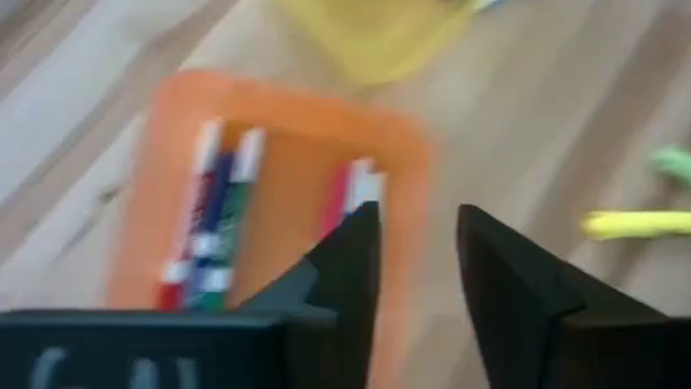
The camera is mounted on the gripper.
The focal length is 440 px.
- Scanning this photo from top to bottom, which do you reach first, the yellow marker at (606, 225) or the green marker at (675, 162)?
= the green marker
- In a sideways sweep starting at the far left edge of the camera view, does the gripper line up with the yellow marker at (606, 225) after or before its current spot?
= after
